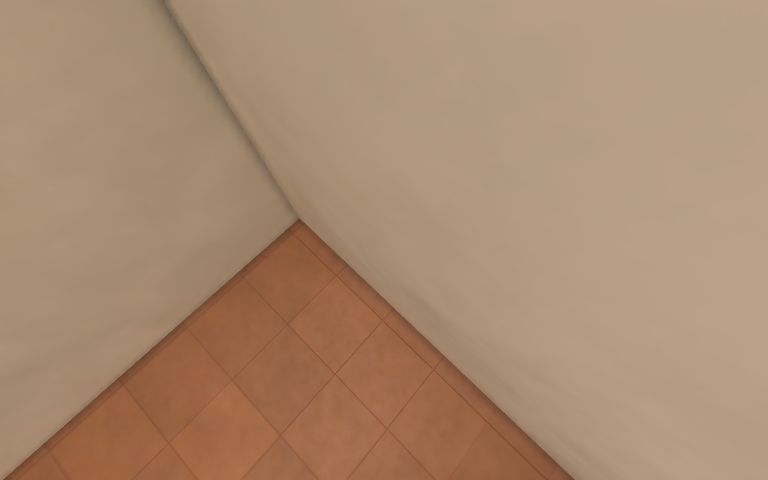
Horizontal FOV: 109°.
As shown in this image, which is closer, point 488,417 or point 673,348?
point 673,348

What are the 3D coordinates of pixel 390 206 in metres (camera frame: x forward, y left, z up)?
(0.423, -0.010, 0.051)

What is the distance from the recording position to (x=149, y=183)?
69.7 centimetres

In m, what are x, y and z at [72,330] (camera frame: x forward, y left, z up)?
(0.831, 0.939, -0.273)

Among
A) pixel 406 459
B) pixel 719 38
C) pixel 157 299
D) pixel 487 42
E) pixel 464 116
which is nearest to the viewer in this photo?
pixel 719 38

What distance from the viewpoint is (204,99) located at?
0.658 meters

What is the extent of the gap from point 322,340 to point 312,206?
69.2 centimetres

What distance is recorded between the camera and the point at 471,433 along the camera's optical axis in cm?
121.2

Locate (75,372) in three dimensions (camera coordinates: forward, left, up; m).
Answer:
(0.968, 1.083, -0.465)

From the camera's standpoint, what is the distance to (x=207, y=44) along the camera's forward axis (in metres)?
0.486

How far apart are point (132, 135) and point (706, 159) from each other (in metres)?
0.852

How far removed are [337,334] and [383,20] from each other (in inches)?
50.45

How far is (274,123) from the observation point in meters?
0.543

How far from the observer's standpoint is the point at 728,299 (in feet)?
0.518

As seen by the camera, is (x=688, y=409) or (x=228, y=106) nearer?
(x=688, y=409)

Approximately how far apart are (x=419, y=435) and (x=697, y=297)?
131.1 centimetres

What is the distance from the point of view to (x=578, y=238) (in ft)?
0.669

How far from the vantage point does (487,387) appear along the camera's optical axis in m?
1.054

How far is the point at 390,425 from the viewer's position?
1.203m

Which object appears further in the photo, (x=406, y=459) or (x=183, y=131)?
(x=406, y=459)

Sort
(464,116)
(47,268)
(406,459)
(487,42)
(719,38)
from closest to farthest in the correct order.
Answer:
(719,38) < (487,42) < (464,116) < (47,268) < (406,459)

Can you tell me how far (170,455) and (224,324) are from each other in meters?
0.527

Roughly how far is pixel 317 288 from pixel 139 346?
0.755 m
